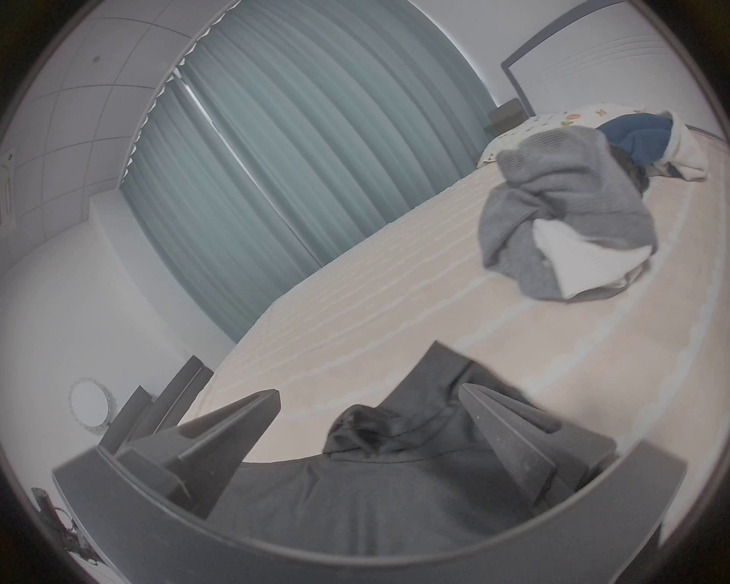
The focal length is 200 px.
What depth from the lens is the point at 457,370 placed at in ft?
0.495

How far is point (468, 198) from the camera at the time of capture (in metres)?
0.546

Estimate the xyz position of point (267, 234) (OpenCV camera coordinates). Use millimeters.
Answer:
(-760, -463, 1429)

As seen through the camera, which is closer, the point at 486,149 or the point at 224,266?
the point at 486,149

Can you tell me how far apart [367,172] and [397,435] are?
136.4cm

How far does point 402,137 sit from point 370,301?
3.963 feet

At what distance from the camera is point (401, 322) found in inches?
10.91

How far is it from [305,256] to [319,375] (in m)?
1.326

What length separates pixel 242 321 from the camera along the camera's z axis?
1.947m

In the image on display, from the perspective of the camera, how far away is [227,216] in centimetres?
136.7

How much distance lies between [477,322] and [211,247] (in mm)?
2054

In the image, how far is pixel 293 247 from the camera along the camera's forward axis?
4.806ft

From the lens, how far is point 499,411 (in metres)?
0.061

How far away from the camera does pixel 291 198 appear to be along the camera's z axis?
4.225ft

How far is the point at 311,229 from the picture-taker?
54.61 inches

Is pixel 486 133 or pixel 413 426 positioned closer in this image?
pixel 413 426

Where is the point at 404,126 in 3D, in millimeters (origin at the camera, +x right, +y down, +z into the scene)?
(256, -1045, 999)

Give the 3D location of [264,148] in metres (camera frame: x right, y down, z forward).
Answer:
(-0.708, -1.017, 1.110)

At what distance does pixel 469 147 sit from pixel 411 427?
154.6 cm

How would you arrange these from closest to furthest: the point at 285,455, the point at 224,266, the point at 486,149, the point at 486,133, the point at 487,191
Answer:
the point at 285,455
the point at 487,191
the point at 486,149
the point at 486,133
the point at 224,266

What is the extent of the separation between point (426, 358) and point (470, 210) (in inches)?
17.32

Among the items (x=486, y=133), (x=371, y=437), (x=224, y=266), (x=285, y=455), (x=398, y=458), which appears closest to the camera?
(x=398, y=458)
